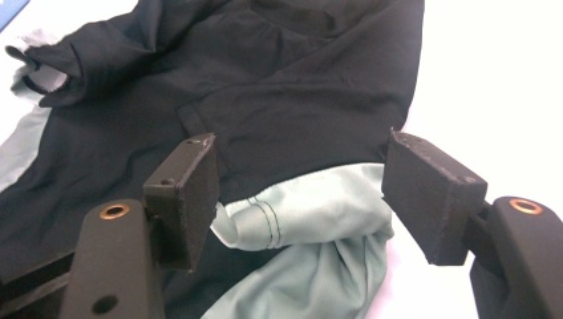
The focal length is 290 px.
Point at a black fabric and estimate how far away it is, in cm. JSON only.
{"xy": [186, 69], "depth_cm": 21.7}
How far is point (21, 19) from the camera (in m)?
0.34
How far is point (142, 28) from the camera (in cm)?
21.2
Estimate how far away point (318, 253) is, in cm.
13.7
